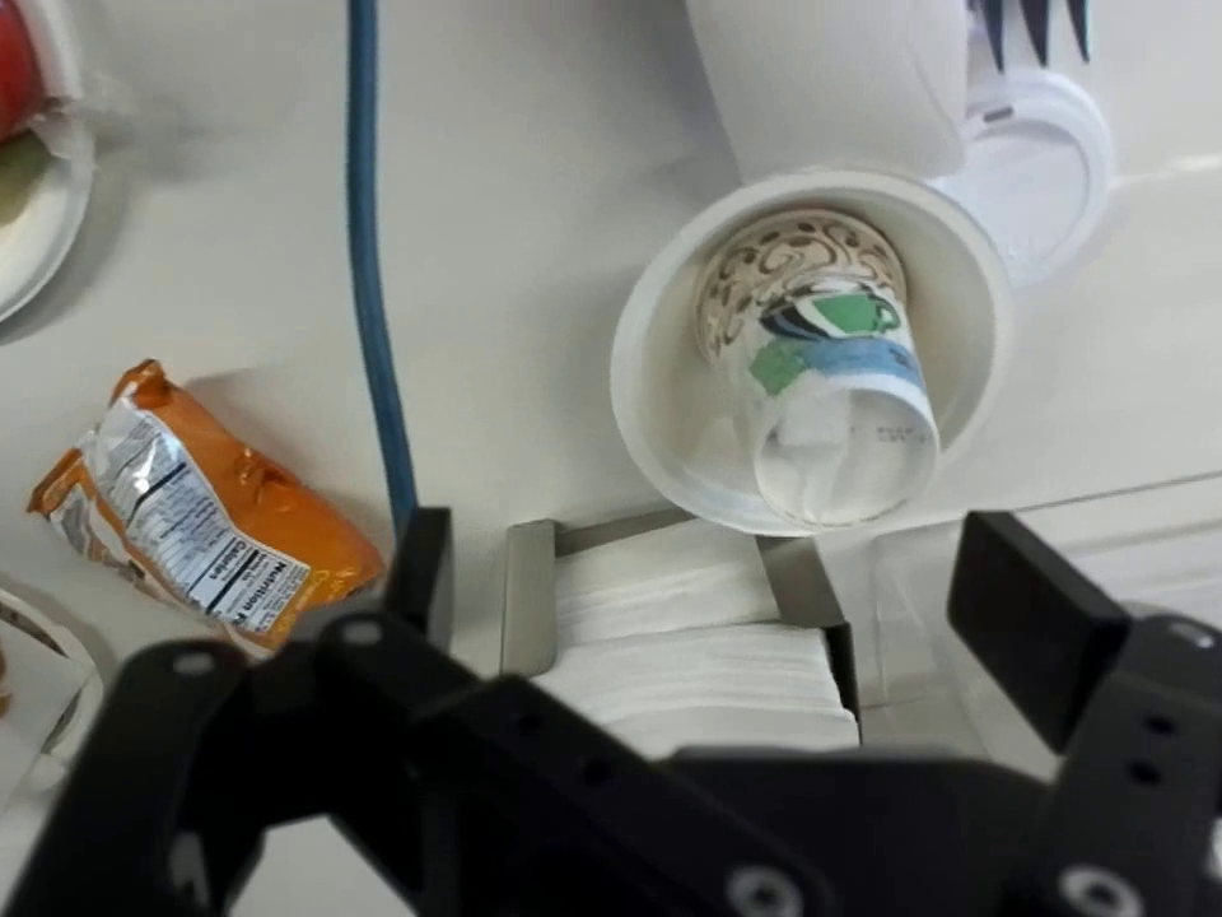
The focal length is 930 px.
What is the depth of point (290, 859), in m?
0.608
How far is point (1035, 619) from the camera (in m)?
0.134
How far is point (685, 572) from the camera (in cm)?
41.9
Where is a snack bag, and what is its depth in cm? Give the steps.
Location: (166, 501)
Opposite edges: (89, 433), (303, 610)
Apparent size = √((303 − 89)² + (610 − 433)²) = 278 px
Actual size ≈ 11.9 cm
Depth = focal length × actual size ÷ apparent size = 930 × 11.9 ÷ 278 = 39.8 cm
